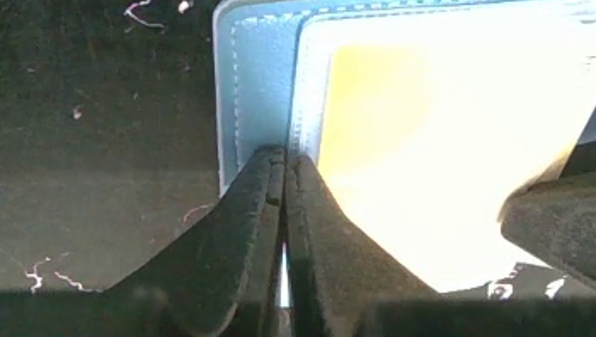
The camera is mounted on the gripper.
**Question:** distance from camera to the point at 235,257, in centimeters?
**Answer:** 9.2 centimeters.

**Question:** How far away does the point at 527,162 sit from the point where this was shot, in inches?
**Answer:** 6.3 inches.

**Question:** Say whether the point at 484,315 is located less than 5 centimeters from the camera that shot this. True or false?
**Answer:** True.

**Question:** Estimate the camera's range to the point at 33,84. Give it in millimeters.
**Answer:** 120 millimeters.

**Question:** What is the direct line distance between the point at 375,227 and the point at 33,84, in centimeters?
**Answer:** 8.3 centimeters.

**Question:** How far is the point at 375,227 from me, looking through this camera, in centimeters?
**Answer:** 16.9 centimeters.

